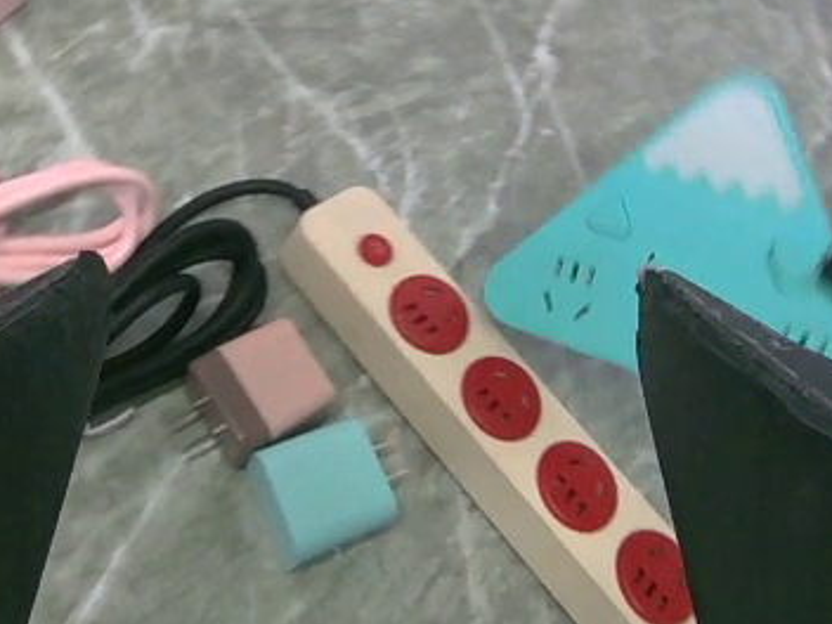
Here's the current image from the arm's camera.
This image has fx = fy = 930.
(1) Would the beige power strip sit on the left once the photo is rotated through 180 degrees?
Solution: yes
(2) Which is horizontally closer to the left edge of the image, the teal socket block at (327, 495) or the beige power strip?
Solution: the teal socket block
